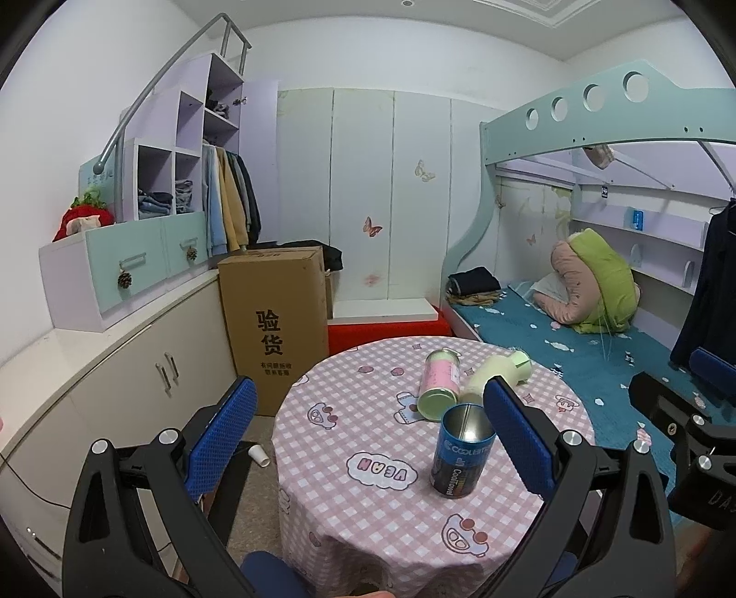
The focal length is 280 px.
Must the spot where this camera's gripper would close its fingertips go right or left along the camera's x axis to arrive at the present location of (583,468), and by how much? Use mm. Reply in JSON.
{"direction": "right", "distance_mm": 56}

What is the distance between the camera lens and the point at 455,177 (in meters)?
1.722

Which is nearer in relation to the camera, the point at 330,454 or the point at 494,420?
the point at 494,420

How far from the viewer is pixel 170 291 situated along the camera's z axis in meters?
0.915

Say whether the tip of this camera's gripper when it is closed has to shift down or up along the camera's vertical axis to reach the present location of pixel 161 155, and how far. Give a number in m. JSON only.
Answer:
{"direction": "up", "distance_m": 0.620}

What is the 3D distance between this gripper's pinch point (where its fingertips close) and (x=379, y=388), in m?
0.409

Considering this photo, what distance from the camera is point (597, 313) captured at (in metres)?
1.199

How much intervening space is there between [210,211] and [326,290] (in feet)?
2.464

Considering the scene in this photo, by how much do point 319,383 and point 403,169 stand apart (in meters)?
1.569

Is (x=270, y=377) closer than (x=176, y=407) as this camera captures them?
No

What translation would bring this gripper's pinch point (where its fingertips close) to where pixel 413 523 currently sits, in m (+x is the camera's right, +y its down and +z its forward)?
(0.053, 0.222, 0.118)

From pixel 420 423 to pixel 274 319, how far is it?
92.4 cm

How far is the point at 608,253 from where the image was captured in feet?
4.045

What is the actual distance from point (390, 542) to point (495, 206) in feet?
6.607

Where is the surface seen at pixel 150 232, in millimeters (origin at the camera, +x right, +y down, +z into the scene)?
(-757, -235, 757)

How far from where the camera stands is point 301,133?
5.146 feet

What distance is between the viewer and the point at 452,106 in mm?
1554

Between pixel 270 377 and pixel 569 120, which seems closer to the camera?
pixel 569 120

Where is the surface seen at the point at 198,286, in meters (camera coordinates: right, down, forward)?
(-0.668, -0.052, 0.980)

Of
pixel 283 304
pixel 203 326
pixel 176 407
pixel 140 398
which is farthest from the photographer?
pixel 283 304

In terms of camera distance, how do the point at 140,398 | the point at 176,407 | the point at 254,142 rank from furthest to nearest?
the point at 254,142 → the point at 176,407 → the point at 140,398

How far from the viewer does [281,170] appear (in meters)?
1.635

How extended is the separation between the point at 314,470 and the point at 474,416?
21.9 centimetres

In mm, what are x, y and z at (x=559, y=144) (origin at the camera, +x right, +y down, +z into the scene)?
(832, -675, 892)

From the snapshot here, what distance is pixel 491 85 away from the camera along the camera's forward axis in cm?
150.1

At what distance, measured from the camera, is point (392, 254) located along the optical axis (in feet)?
6.144

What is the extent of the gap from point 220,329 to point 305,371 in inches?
17.53
